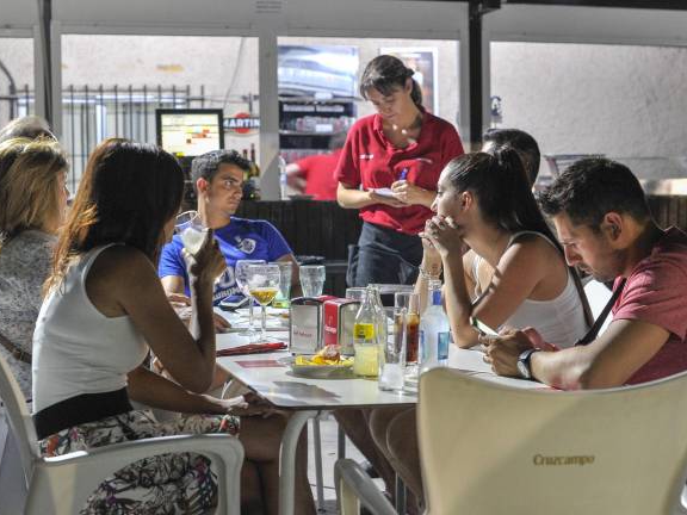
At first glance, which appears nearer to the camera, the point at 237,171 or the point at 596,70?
the point at 237,171

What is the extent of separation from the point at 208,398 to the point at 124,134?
8310 mm

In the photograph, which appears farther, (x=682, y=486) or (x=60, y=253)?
(x=60, y=253)

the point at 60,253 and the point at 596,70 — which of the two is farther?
the point at 596,70

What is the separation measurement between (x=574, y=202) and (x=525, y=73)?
24.7 feet

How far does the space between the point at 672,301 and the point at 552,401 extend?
654 millimetres

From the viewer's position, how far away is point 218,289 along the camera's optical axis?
386 centimetres

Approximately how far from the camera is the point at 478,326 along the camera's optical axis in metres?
3.02

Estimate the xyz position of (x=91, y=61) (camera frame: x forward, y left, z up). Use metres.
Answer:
(10.19, 2.56, 1.99)

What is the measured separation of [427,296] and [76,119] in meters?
8.42

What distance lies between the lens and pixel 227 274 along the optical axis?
388 centimetres

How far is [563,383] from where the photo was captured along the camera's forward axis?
6.81ft

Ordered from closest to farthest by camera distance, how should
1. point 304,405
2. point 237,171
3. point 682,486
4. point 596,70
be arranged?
point 682,486 < point 304,405 < point 237,171 < point 596,70

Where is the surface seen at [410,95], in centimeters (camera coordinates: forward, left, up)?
(449, -30, 72)

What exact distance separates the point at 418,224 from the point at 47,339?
2.57 meters

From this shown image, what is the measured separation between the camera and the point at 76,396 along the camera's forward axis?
2.16 m

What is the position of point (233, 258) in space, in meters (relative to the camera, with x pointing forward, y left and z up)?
(4.03, 0.44, 0.00)

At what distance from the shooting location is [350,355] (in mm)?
2507

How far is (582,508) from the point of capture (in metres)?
1.54

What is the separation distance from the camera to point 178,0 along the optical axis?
6883mm

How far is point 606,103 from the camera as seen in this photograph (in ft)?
32.7

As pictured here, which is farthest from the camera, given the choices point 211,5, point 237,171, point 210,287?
point 211,5

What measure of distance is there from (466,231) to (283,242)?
4.75 feet
